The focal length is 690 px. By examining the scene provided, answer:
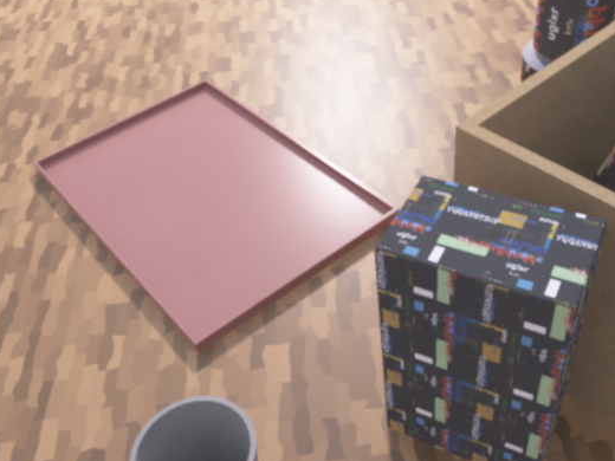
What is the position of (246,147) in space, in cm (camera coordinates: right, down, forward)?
(-6.2, -8.5, 70.1)

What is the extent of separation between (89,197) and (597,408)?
0.483m

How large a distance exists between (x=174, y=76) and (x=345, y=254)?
1.226 feet

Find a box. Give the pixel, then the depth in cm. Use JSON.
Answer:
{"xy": [481, 320], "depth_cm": 33.6}

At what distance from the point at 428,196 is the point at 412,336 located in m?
0.077

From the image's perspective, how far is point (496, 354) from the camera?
1.141 feet

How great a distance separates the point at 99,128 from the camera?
763 mm

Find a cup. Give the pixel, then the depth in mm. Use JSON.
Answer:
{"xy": [198, 460], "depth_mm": 420}

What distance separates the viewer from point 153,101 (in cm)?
79.1

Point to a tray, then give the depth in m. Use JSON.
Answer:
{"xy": [212, 207], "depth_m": 0.639}

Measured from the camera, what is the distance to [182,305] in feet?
1.821

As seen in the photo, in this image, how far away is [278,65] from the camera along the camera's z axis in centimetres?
81.7

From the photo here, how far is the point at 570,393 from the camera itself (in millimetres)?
455

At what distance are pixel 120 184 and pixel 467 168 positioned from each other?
38.4 centimetres

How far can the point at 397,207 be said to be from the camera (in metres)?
0.597

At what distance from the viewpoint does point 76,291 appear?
58.5 centimetres

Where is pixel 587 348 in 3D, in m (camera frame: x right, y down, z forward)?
(0.172, 0.072, 0.417)
